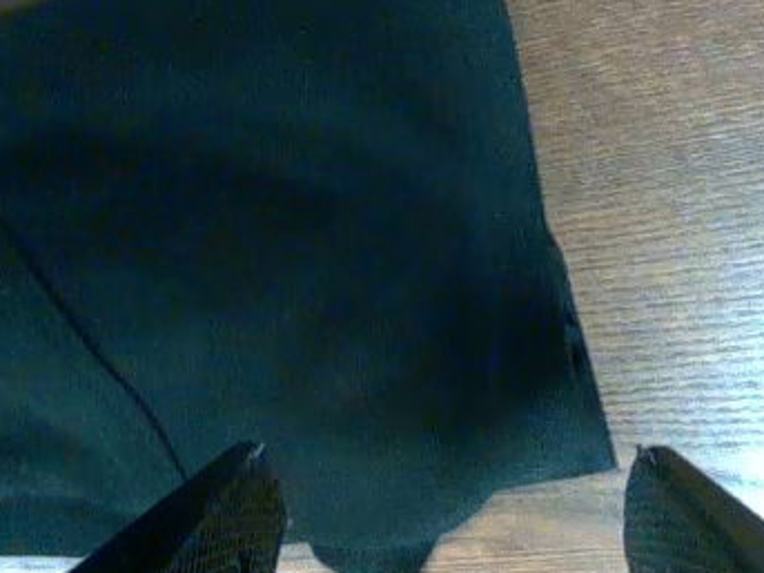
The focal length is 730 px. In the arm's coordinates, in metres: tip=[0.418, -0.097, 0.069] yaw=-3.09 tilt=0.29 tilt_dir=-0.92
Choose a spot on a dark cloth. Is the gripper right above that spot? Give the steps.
Dark cloth: pixel (148, 235)
Where the gripper would land: (505, 307)
Error right in the image ≈ -0.090 m
Error up in the image ≈ 0.014 m
Image right, in the arm's axes = (cos(yaw), sin(yaw)) = (cos(-3.09), sin(-3.09)) = (-0.999, -0.052)
Image up, in the arm's axes = (-sin(yaw), cos(yaw)) = (0.052, -0.999)
Move = error right × image right + error up × image up = -0.090 × (-0.999, -0.052) + 0.014 × (0.052, -0.999) = (0.091, -0.009) m
Target = tip + move = (0.418, -0.097) + (0.091, -0.009) = (0.509, -0.106) m
Distance to move = √(0.091² + (-0.009)²) = 0.091 m
Lined up (within 0.02 m)? 0.091 ≥ 0.02, so no
